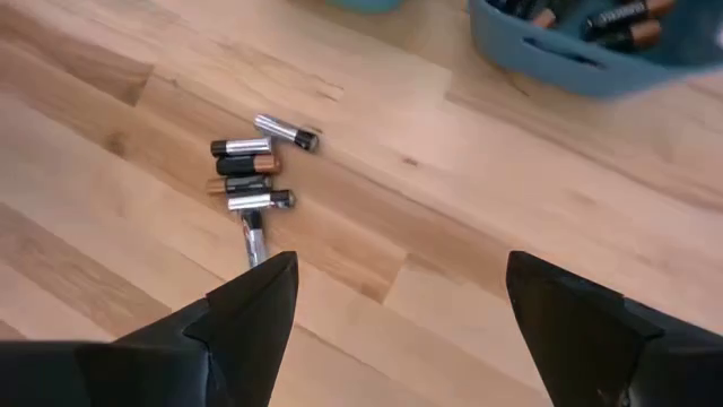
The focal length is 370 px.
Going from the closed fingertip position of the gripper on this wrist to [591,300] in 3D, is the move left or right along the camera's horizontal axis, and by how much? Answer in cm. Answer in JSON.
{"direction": "right", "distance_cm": 3.4}

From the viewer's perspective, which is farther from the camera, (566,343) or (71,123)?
(71,123)

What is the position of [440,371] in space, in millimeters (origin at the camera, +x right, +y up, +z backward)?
(51, -115, -257)

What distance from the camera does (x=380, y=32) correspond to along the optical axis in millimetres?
277

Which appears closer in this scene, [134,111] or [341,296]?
[341,296]

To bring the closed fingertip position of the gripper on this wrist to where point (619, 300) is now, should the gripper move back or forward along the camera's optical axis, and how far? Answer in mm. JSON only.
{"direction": "back", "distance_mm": 37}

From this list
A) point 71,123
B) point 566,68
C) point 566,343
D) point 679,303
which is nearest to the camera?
point 566,343

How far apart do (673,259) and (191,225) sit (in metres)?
0.35

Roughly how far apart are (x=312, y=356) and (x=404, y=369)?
0.07 metres

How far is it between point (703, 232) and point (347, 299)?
0.787 ft

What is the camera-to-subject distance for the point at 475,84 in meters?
0.26

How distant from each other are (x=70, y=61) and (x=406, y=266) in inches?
13.67

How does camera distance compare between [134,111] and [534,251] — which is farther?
[134,111]

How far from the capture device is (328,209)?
277 millimetres

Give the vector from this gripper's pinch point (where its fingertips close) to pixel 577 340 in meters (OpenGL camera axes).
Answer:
(0.033, -0.009, 0.034)

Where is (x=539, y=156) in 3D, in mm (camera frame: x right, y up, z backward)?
(120, 36, -253)

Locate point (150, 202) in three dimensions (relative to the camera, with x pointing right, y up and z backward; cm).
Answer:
(-18.0, 0.4, -30.3)

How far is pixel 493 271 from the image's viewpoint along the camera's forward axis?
0.834 feet

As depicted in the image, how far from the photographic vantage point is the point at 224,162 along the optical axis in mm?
279

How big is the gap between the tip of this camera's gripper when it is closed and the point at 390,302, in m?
0.16

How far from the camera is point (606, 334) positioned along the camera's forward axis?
67mm

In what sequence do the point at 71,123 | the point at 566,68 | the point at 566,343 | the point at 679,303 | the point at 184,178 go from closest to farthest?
the point at 566,343
the point at 566,68
the point at 679,303
the point at 184,178
the point at 71,123

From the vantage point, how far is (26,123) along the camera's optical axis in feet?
1.08

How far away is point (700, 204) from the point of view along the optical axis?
23.5 centimetres

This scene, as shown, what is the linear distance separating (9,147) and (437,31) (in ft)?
1.28

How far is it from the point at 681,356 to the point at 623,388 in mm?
15

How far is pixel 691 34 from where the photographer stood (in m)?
0.22
